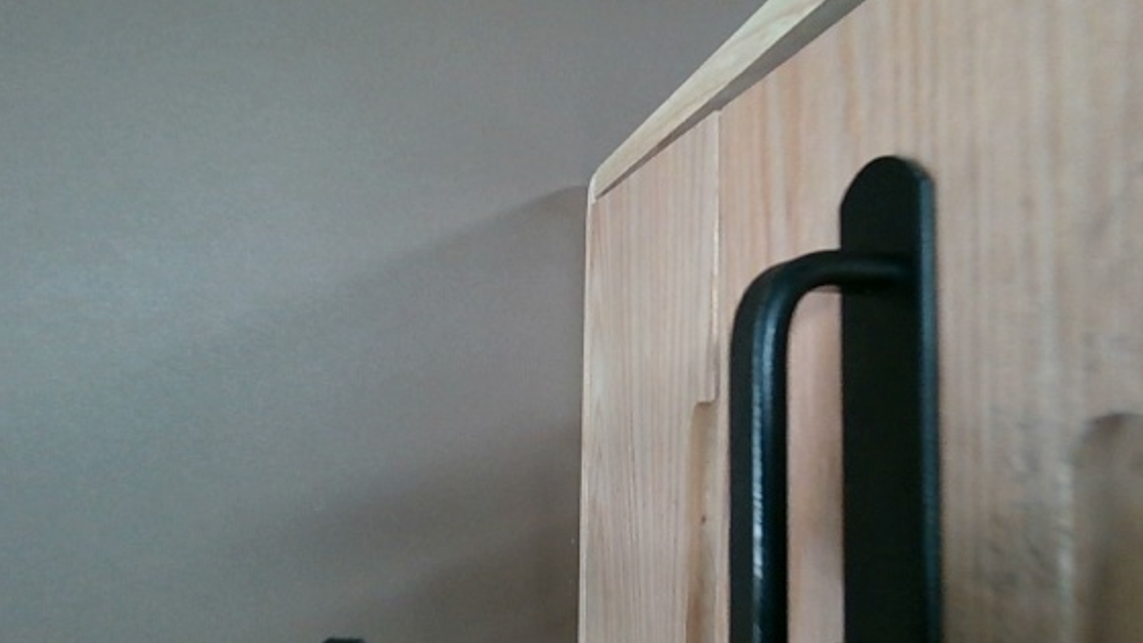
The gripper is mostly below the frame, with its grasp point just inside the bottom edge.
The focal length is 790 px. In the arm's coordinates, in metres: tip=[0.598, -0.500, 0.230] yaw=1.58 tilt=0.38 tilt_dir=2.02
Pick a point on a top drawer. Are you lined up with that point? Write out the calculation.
Top drawer: at (972, 268)
Spot straight below the gripper: (461, 472)
Gap right in the picture ≈ 0.054 m
Gap up in the picture ≈ 0.068 m
Picture right, in the arm's axes = (cos(yaw), sin(yaw)) = (cos(1.58), sin(1.58)) = (-0.009, 1.000)
Picture up, in the arm's axes = (-sin(yaw), cos(yaw)) = (-1.000, -0.009)
Move = gap right × picture right + gap up × picture up = 0.054 × (-0.009, 1.000) + 0.068 × (-1.000, -0.009) = (-0.068, 0.053) m
Target = tip + move = (0.598, -0.500) + (-0.068, 0.053) = (0.530, -0.447) m
Length of the move = √((-0.068)² + 0.053²) = 0.086 m
Lined up (within 0.02 m)? 0.086 ≥ 0.02, so no
